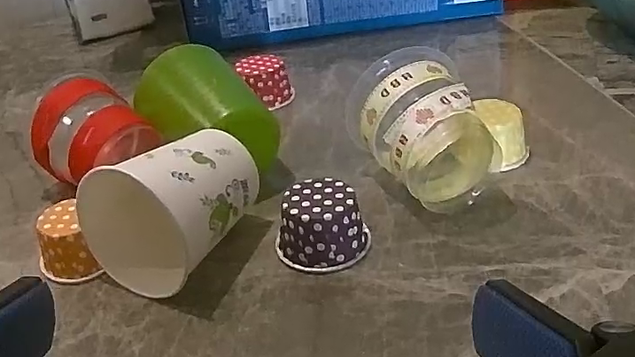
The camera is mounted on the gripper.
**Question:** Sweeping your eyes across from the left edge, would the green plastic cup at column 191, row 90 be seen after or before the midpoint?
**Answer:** before

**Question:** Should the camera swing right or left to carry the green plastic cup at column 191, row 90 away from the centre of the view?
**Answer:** right

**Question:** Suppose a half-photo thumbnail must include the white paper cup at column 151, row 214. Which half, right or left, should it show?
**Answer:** left

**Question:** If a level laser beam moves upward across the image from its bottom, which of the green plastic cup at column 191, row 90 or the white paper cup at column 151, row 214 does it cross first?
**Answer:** the white paper cup

